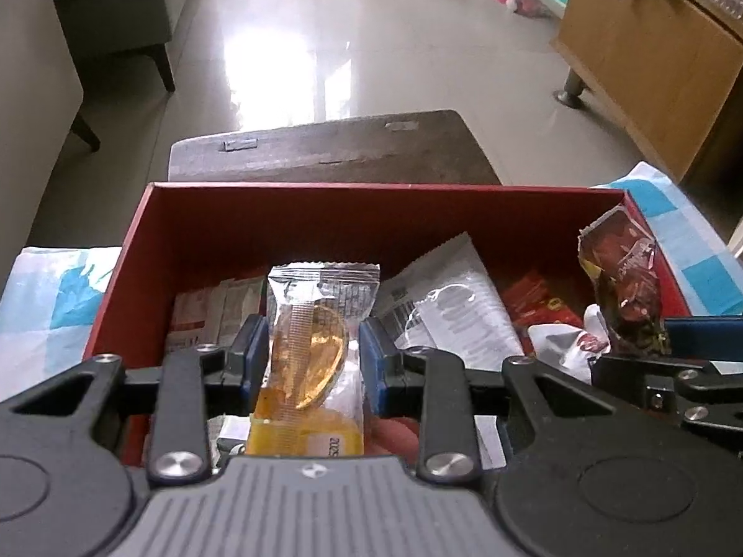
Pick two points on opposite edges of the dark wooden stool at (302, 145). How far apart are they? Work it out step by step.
Actual span ~ 28.0 cm
Edge pixels: (173, 144), (481, 148)
Span in pixels = sqrt((481 - 173)**2 + (148 - 144)**2) = 308 px
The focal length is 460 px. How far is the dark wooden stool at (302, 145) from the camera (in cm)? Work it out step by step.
Depth = focal length * actual span / span in pixels = 460 * 28.0 / 308 = 41.8 cm
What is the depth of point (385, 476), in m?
0.058
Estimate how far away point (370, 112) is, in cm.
85.1
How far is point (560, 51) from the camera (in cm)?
77.5
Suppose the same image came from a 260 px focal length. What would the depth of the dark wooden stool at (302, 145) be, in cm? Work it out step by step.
Depth = focal length * actual span / span in pixels = 260 * 28.0 / 308 = 23.6 cm
